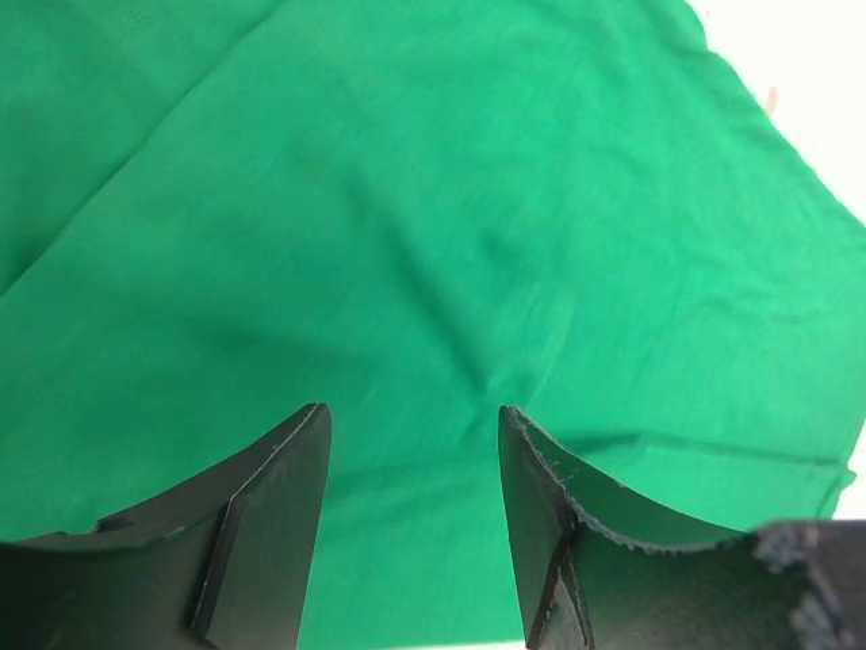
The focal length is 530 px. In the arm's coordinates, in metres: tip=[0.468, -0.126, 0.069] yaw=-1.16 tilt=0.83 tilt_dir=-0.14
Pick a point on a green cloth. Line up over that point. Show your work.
Green cloth: pixel (416, 215)
Where the gripper would land: (344, 374)
Offset right in the image ≈ 0.029 m
Offset up in the image ≈ 0.058 m
Image right, in the arm's axes = (cos(yaw), sin(yaw)) = (cos(-1.16), sin(-1.16)) = (0.399, -0.917)
Image up, in the arm's axes = (-sin(yaw), cos(yaw)) = (0.917, 0.399)
Move = offset right · image right + offset up · image up = 0.029 · (0.399, -0.917) + 0.058 · (0.917, 0.399) = (0.065, -0.003) m
Goal = tip + move = (0.468, -0.126) + (0.065, -0.003) = (0.533, -0.129) m
Length of the move = √(0.065² + (-0.003)²) = 0.065 m
Lined up before moving (within 0.02 m)? 0.065 ≥ 0.02, so no
